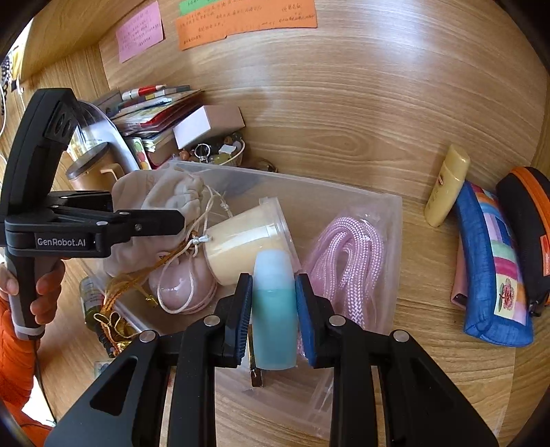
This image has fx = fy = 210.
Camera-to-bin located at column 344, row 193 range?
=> 16.0 cm
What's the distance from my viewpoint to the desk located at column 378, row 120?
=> 20.5 cm
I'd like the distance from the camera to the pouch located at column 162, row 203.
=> 15.6 cm
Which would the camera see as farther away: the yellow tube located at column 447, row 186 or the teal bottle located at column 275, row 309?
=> The yellow tube
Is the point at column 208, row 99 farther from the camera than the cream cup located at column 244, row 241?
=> Yes
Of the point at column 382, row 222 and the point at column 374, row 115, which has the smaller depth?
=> The point at column 382, row 222
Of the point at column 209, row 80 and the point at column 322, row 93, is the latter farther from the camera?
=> No
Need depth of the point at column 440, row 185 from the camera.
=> 18.2 cm
